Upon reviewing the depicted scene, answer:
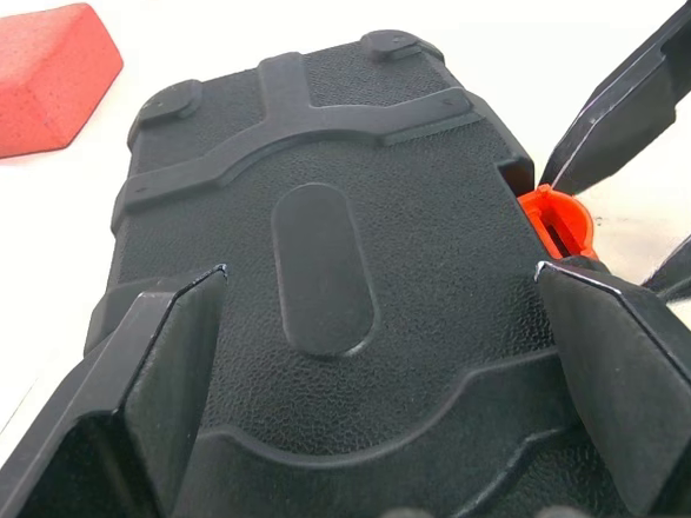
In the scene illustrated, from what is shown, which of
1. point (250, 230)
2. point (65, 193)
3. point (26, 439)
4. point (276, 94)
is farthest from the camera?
point (65, 193)

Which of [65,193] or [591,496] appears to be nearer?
[591,496]

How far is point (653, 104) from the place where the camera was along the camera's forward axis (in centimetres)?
13.7

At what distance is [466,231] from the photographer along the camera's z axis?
0.397 feet

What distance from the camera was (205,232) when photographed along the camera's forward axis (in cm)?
13.8

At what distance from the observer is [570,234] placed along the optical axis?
0.411ft

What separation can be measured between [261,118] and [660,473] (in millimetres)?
152

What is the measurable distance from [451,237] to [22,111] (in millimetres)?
292

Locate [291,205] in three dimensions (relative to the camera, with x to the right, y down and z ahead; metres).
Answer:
(-0.016, -0.016, 0.138)

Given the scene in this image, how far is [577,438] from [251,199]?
10.6 centimetres

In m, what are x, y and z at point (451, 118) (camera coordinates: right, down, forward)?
(0.033, -0.045, 0.146)

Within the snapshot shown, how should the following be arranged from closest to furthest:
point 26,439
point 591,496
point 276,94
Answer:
point 26,439 < point 591,496 < point 276,94

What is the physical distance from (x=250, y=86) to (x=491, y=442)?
15.5 centimetres

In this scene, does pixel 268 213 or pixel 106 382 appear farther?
pixel 268 213

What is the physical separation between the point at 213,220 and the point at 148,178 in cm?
3.3

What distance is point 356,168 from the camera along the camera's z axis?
142mm

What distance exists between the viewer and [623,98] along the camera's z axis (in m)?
0.135

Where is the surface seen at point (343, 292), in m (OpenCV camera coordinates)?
(-0.001, 0.008, 0.116)

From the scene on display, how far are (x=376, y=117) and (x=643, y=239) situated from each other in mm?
112

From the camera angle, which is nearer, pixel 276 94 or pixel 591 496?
pixel 591 496

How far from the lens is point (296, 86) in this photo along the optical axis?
17.3 cm

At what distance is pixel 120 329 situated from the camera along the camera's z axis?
0.069 metres

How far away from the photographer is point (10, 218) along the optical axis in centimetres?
24.4
